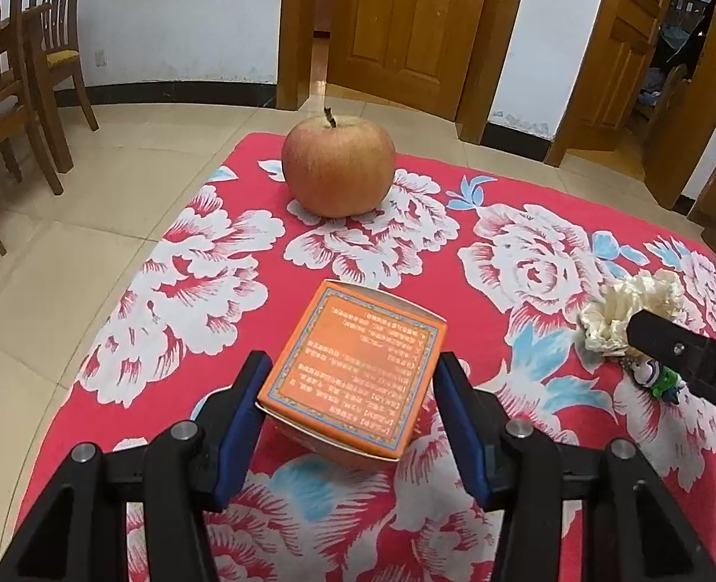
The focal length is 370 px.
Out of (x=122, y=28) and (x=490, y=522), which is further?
(x=122, y=28)

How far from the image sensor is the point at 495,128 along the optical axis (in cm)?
148.9

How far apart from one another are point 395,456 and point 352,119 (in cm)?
18.4

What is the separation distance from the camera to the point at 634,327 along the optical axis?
0.441ft

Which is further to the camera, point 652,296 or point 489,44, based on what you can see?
point 489,44

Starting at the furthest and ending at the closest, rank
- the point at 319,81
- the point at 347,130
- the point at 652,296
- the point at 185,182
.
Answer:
the point at 319,81 → the point at 185,182 → the point at 347,130 → the point at 652,296

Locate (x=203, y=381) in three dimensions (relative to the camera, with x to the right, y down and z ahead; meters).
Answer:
(-0.068, 0.041, 0.149)

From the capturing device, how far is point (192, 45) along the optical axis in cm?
132.7

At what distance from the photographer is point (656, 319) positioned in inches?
4.86

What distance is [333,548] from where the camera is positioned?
111 millimetres

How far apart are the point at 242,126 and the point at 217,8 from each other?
60.1cm

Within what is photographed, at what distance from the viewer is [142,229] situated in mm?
971

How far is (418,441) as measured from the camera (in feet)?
0.47

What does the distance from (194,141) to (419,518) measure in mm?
1557

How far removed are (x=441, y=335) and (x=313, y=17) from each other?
5.916ft

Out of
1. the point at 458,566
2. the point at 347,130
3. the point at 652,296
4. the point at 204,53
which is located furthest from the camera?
the point at 204,53

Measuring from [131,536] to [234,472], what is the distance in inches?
3.20

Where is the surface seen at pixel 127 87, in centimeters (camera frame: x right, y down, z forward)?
(-127.9, -109.3, 148.7)

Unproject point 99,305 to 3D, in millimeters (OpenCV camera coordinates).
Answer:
(-676, 50, 785)

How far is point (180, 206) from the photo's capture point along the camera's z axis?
1.05 metres

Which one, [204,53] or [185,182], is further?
[204,53]

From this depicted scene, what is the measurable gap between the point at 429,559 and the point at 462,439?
0.07 m

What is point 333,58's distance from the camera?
174.5 centimetres
